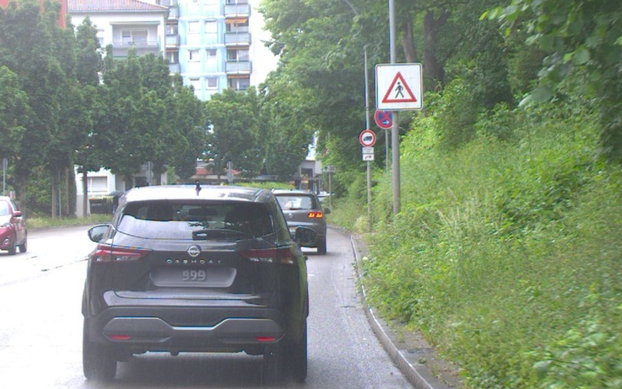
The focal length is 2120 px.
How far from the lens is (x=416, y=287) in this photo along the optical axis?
79.7 ft

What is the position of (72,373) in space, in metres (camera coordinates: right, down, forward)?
(-2.02, 1.50, 17.87)

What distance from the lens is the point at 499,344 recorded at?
15.3 metres

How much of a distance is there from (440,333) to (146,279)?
531 centimetres

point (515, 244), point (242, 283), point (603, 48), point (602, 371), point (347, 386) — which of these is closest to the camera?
point (602, 371)

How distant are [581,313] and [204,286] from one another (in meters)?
4.10

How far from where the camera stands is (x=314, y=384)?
16.1m

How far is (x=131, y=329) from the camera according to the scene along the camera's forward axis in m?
16.0

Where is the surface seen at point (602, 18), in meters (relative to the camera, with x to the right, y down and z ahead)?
(1.58, -0.94, 11.57)

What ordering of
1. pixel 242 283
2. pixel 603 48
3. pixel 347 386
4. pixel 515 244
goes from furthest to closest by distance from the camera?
1. pixel 515 244
2. pixel 347 386
3. pixel 242 283
4. pixel 603 48

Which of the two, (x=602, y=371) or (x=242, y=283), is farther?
(x=242, y=283)

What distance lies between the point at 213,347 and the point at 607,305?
15.8 ft

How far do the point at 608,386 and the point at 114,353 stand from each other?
20.0 feet

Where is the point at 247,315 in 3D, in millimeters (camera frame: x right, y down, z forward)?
(-481, 904, 16006)

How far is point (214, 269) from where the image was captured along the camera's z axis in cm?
1598

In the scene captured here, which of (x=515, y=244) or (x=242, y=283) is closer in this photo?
(x=242, y=283)

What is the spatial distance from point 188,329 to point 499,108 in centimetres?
2646

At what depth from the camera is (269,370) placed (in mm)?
16015

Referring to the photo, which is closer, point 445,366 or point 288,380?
point 288,380

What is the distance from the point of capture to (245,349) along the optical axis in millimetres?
15971

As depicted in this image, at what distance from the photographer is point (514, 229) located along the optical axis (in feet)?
77.2

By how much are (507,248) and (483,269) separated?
1.01 feet

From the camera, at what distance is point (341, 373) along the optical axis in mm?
18334
